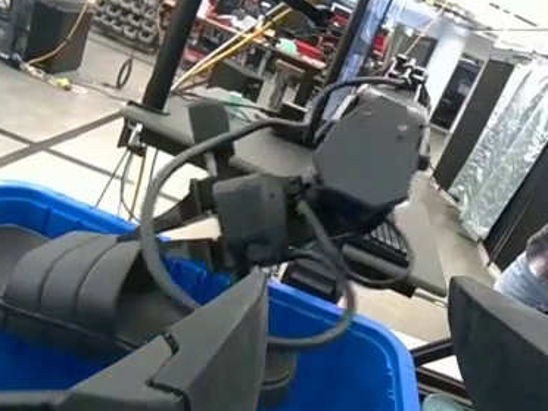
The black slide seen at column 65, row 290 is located 298 mm from the end effector's fingertips.
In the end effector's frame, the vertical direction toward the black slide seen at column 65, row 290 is down.
